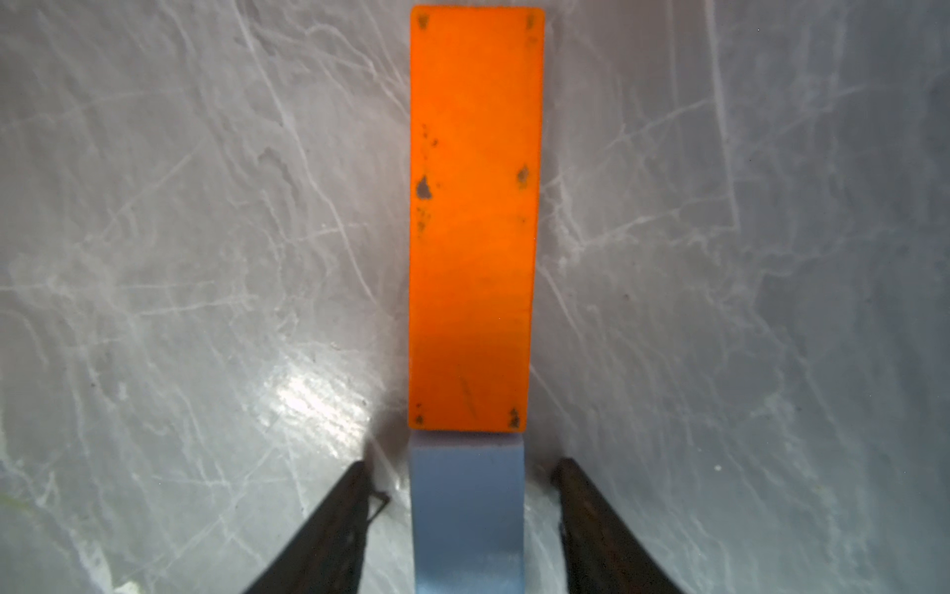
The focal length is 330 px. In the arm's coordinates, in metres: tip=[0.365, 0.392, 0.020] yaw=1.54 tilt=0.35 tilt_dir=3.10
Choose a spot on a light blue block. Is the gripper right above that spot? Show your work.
Light blue block: at (466, 469)
Spot straight below the gripper: (467, 479)
Offset right in the image ≈ 0.001 m
Offset up in the image ≈ 0.010 m
Image right, in the arm's axes = (cos(yaw), sin(yaw)) = (cos(1.54), sin(1.54)) = (0.031, 1.000)
Image up, in the arm's axes = (-sin(yaw), cos(yaw)) = (-1.000, 0.031)
Move = offset right * image right + offset up * image up = 0.001 * (0.031, 1.000) + 0.010 * (-1.000, 0.031) = (-0.010, 0.001) m
Target = tip + move = (0.365, 0.392) + (-0.010, 0.001) = (0.355, 0.393) m
Length of the move = sqrt((-0.010)^2 + 0.001^2) = 0.010 m
Lined up (within 0.02 m)? 0.010 < 0.02, so yes
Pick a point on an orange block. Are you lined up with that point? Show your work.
Orange block: at (476, 48)
Spot straight below the gripper: (467, 479)
Offset right in the image ≈ 0.002 m
Offset up in the image ≈ 0.100 m
Image right, in the arm's axes = (cos(yaw), sin(yaw)) = (cos(1.54), sin(1.54)) = (0.031, 1.000)
Image up, in the arm's axes = (-sin(yaw), cos(yaw)) = (-1.000, 0.031)
Move = offset right * image right + offset up * image up = 0.002 * (0.031, 1.000) + 0.100 * (-1.000, 0.031) = (-0.100, 0.005) m
Target = tip + move = (0.365, 0.392) + (-0.100, 0.005) = (0.265, 0.397) m
Length of the move = sqrt((-0.100)^2 + 0.005^2) = 0.100 m
Lined up (within 0.02 m)? 0.100 >= 0.02, so no
